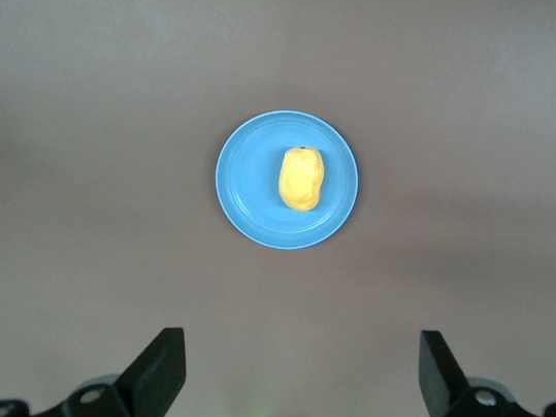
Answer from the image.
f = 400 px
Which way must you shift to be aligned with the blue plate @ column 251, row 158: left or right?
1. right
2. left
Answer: 2
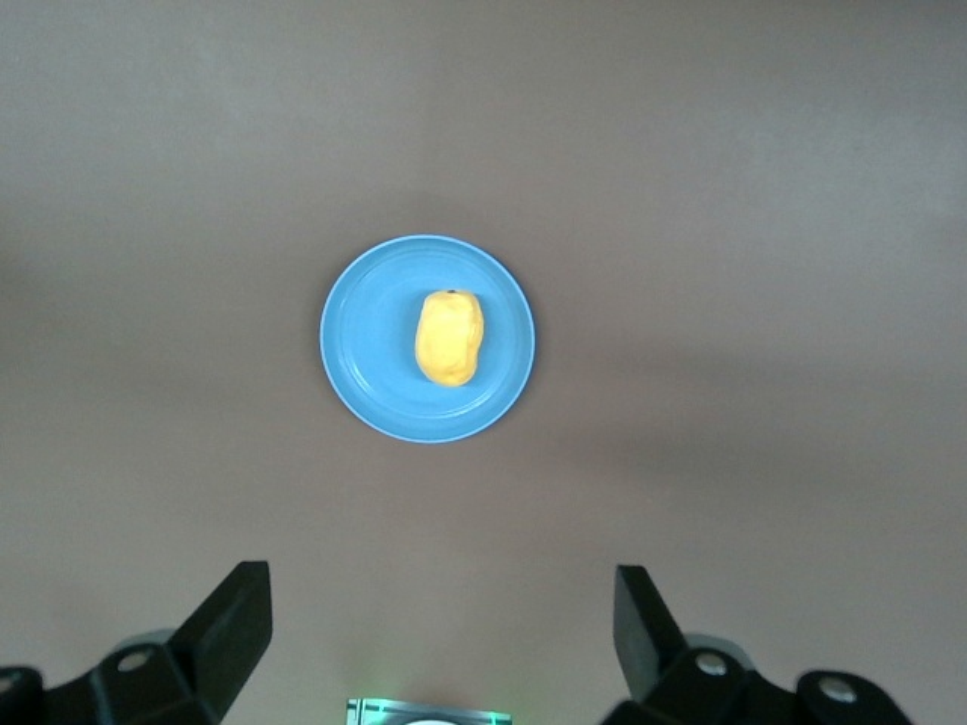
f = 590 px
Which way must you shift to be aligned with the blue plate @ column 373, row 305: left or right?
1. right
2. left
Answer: 2
